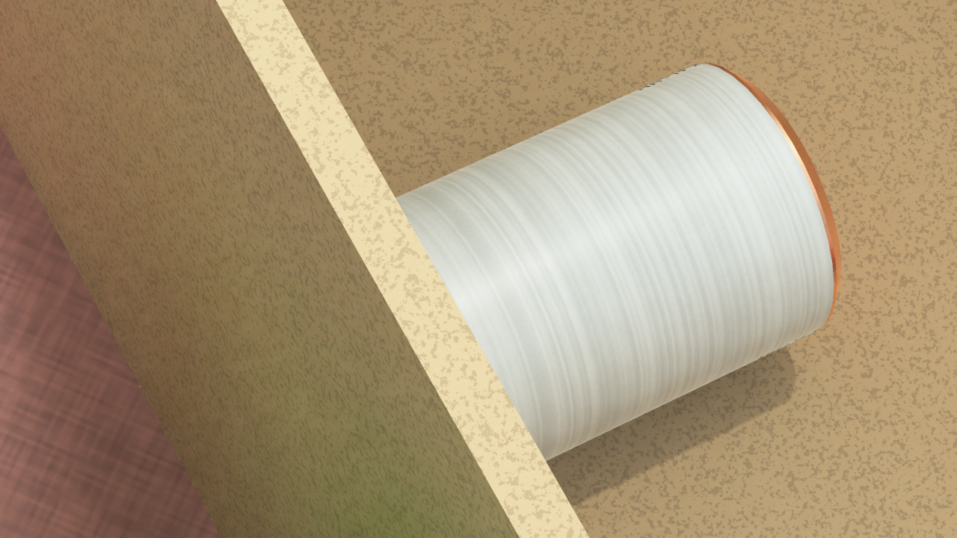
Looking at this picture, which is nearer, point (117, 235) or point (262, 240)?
point (262, 240)

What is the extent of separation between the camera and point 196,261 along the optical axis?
76.2 cm

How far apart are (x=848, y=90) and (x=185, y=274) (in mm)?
229

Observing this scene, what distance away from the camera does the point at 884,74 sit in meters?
0.93

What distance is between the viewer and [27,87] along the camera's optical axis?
2.761 feet

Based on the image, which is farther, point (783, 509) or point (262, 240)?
point (783, 509)

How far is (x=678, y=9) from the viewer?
927 mm

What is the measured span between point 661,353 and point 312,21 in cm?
14.9

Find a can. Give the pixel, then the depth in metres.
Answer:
(635,251), 0.817 metres

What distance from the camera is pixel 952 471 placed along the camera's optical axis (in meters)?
0.89

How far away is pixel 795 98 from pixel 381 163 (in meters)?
0.12

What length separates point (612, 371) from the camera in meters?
0.82

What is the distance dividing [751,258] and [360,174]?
0.639 feet

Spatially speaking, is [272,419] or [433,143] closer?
[272,419]

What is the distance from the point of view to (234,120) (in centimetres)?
68.7

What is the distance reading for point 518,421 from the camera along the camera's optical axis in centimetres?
63.9

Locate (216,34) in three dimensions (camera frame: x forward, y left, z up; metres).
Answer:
(0.674, 0.051, 0.046)

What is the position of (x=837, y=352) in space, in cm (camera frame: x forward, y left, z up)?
(89.5, -9.4, -2.2)
